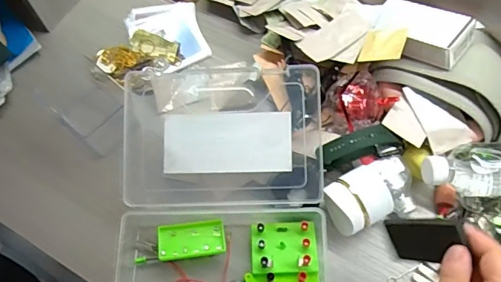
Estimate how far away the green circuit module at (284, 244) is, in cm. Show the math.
Endpoints: (251, 247), (317, 247)
Physical size ≈ 7.5 cm
Size in pixels = 317 − 251 = 66 px
Focal length ≈ 450 px
Distance = focal length × physical size / size in pixels = 450 × 7.5 / 66 = 51.1 cm
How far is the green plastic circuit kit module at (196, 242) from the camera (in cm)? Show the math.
Endpoints: (157, 244), (225, 236)
Physical size ≈ 7.9 cm
Size in pixels = √((225 − 157)² + (244 − 236)²) = 68 px
Distance = focal length × physical size / size in pixels = 450 × 7.9 / 68 = 52.3 cm
